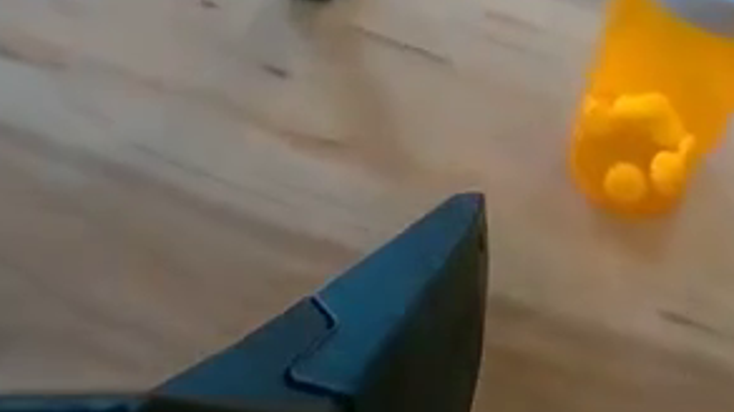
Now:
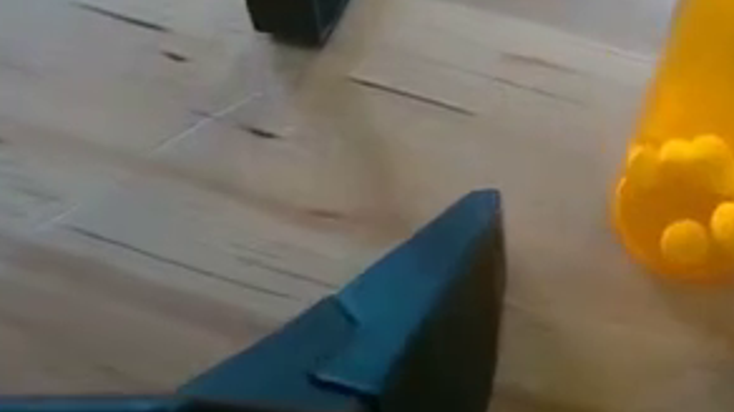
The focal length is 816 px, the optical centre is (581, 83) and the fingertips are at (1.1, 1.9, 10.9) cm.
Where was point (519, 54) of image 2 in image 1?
[499, 12]
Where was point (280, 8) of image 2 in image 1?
out of view
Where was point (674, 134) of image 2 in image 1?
[625, 91]
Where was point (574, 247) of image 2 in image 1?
[534, 180]
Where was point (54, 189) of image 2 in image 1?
[111, 112]
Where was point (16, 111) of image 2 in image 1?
[78, 45]
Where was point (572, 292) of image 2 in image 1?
[531, 218]
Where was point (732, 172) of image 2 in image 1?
[673, 125]
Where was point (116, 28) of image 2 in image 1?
out of view
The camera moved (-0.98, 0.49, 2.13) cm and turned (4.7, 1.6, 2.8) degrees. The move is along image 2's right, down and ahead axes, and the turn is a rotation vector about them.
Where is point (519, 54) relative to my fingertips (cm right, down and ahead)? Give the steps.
In image 1: (499, 12)
Lens distortion: small
Without the rotation = (499, 12) rotated by (-4.7, -1.6, -2.8) degrees = (475, 84)
Shift in x = 475 - 519 = -44 px
Pixels from centre = 475 - 581 = -106 px
Depth = (focal length * move right - pixels from centre * move ahead) / shift = (816 * (-0.98) - (-106) * 2.13) / (-44) = (-799.68 - (-225.78)) / (-44) = -573.9 / (-44) = 13.0 cm
Right of the camera = (x - centre x) * depth / focal length = (519 - 581) * 13.0 / 816 = -1.0 cm
Down from the camera = (y - centre y) * depth / focal length = (54 - 83) * 13.0 / 816 = -0.5 cm
Offset = (right, down, depth) - fingertips = (-1.0, -0.5, 13.0) - (1.1, 1.9, 10.9) = (-2.1, -2.4, 2.1) cm
If I closed now, would that point be between the fingertips? no
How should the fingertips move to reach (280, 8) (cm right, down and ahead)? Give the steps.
In image 1: out of view, so can't triangulate
Depth by eye: about 11.7 cm
Right of the camera = (x - centre x) * depth / focal length = (280 - 581) * 11.7 / 816 = -4.3 cm
Down from the camera = (y - centre y) * depth / focal length = (8 - 83) * 11.7 / 816 = -1.1 cm
Offset = (right, down, depth) - fingertips = (-4.3, -1.1, 11.7) - (1.1, 1.9, 10.9) = (-5.4, -3.0, 0.8) cm
If I closed now, would that point be between the fingertips? no
